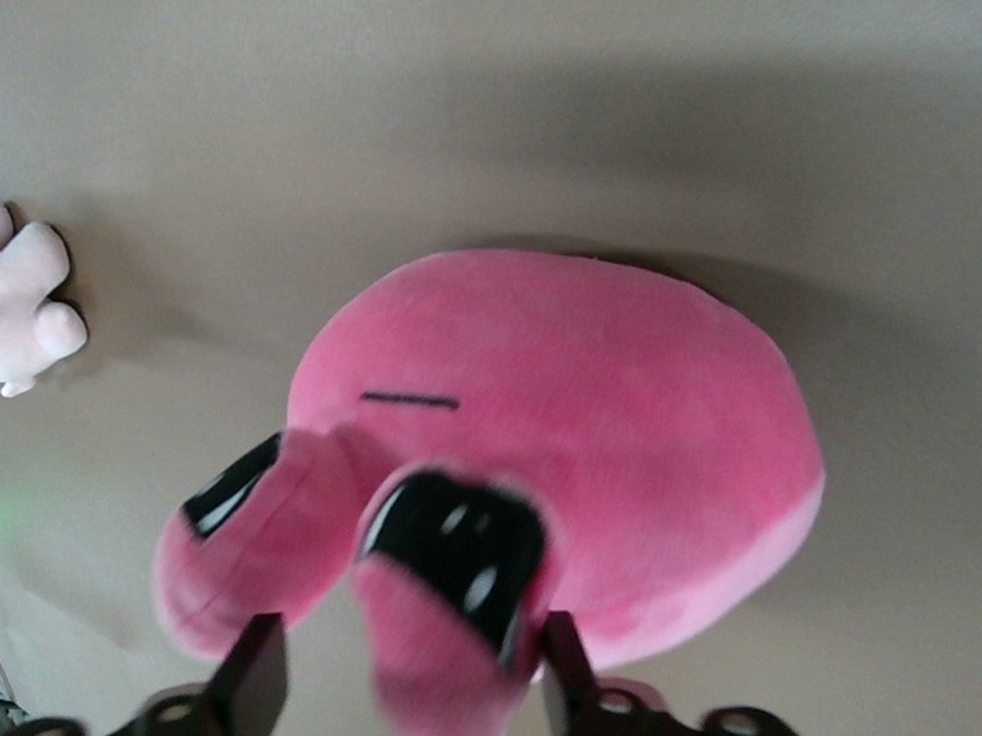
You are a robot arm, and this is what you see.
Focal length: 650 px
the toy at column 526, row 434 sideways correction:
2.8cm to the right
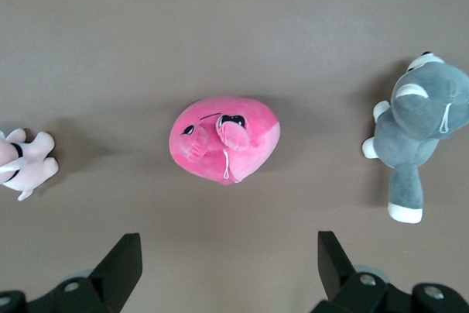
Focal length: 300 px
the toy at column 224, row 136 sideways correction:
2.1cm to the left
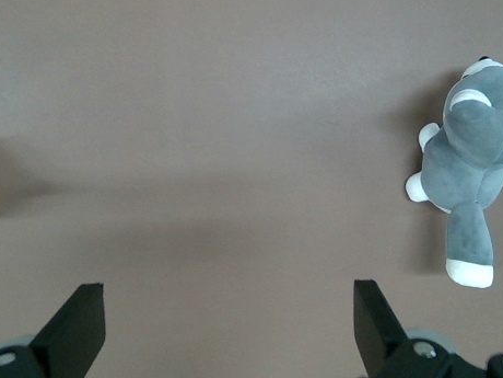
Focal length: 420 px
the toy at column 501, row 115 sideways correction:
27.5cm to the right
